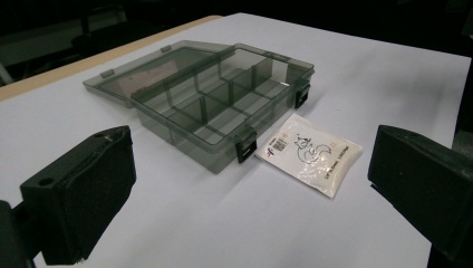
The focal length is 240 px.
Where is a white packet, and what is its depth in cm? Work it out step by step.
Position in the image: (309, 152)
Endpoints: (276, 133), (346, 172)
Span in pixels = √((346 - 276)² + (172 - 133)²) = 80 px
Real span ≈ 8.0 cm
Distance from the camera = focal length × real span / span in pixels = 240 × 8.0 / 80 = 24.0 cm
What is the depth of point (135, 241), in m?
0.185
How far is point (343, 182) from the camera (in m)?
0.226
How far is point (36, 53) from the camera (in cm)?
129.0
